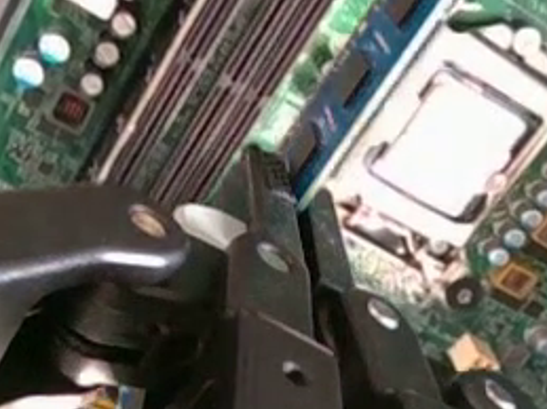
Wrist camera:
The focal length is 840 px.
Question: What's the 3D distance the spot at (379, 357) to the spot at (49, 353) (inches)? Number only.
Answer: 1.8

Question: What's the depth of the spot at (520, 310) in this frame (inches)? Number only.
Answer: 10.6

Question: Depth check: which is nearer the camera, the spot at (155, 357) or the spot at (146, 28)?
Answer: spot at (155, 357)

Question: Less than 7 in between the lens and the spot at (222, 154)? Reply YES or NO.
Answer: NO

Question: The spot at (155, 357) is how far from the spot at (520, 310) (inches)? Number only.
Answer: 7.2

